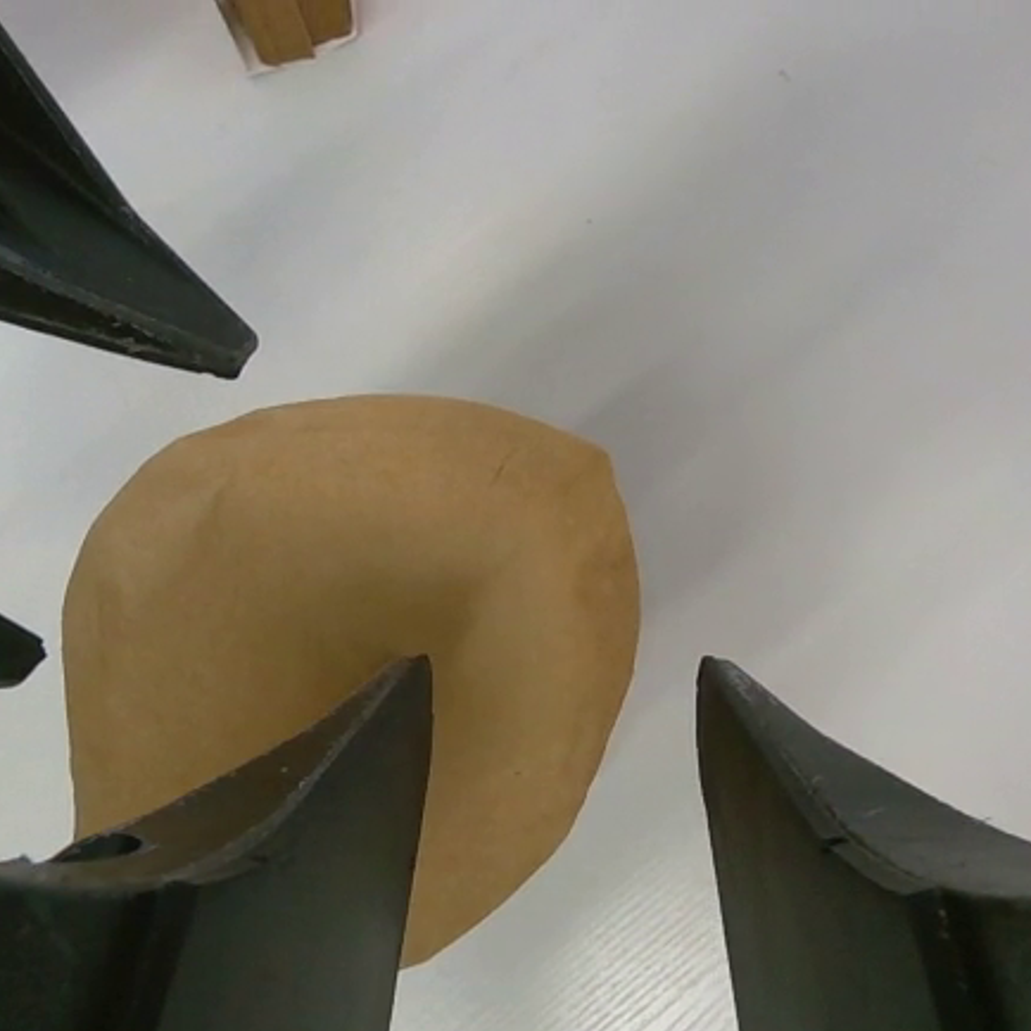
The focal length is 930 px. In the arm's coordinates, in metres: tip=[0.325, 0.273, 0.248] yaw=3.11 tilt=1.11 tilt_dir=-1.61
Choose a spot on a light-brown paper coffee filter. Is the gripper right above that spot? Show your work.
Light-brown paper coffee filter: at (307, 545)
Spot straight below the gripper: (562, 686)
Offset right in the image ≈ -0.041 m
Offset up in the image ≈ 0.022 m
Image right, in the arm's axes = (cos(yaw), sin(yaw)) = (cos(3.11), sin(3.11)) = (-1.000, 0.032)
Image up, in the arm's axes = (-sin(yaw), cos(yaw)) = (-0.032, -1.000)
Move = offset right * image right + offset up * image up = -0.041 * (-1.000, 0.032) + 0.022 * (-0.032, -1.000) = (0.040, -0.023) m
New position = tip + move = (0.325, 0.273) + (0.040, -0.023) = (0.365, 0.250) m
Length of the move = sqrt(0.040^2 + (-0.023)^2) = 0.046 m
Lined up (within 0.02 m)? 0.046 >= 0.02, so no
